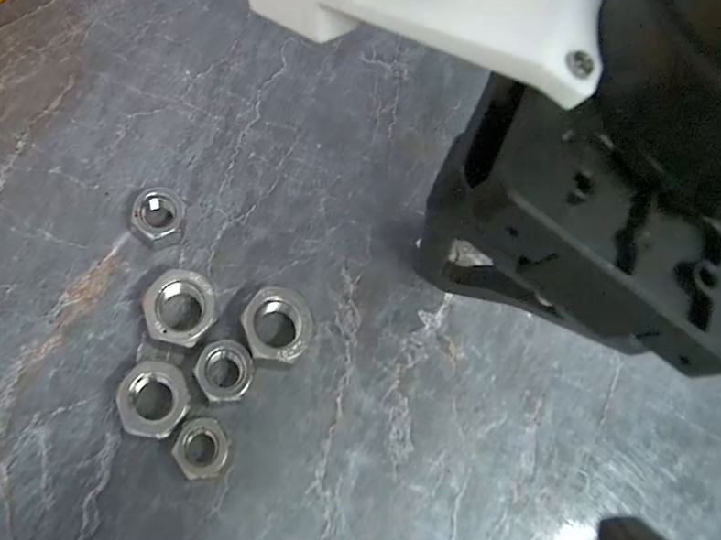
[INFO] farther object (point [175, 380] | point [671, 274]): point [175, 380]
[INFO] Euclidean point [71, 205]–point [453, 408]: 6.1 in
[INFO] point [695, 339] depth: 5.6 in
